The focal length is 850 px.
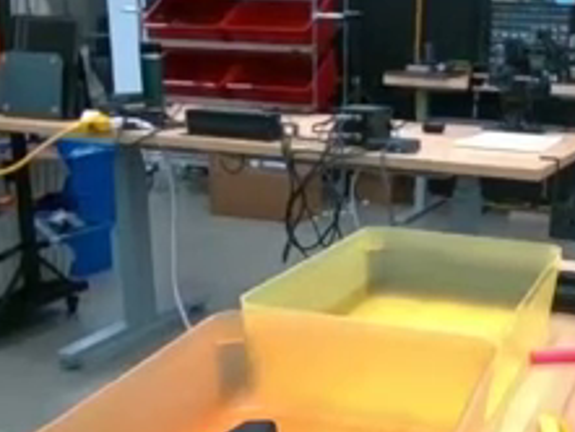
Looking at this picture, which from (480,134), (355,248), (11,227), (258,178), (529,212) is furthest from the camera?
(258,178)

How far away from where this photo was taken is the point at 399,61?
524.6 centimetres

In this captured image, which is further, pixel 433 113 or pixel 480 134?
pixel 433 113

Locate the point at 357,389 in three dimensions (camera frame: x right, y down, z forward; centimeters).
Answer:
(4.7, 11.3, 54.4)

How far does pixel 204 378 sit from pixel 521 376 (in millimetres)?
237

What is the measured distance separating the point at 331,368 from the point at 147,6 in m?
5.332

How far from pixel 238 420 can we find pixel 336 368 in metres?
0.073

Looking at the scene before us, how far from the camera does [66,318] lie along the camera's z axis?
3.384 metres

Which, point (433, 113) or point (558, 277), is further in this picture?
point (433, 113)

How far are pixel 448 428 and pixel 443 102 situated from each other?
13.970ft

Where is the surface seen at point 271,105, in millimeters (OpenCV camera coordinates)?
(-71, -661, 5331)

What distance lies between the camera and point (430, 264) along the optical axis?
2.594ft

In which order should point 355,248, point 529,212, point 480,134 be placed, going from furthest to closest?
1. point 529,212
2. point 480,134
3. point 355,248

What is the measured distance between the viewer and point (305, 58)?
522.6cm

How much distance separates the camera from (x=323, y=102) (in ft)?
17.319

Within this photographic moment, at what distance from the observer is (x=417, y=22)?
5.119 m

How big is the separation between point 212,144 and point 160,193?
0.991 meters

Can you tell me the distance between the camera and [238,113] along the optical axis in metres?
2.454

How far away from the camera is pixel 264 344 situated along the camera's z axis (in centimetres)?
56.6

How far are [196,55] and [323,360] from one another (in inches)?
203.11

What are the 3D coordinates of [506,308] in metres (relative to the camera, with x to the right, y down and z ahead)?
(0.203, 0.085, 0.760)

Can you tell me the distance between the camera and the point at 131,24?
18.284 feet
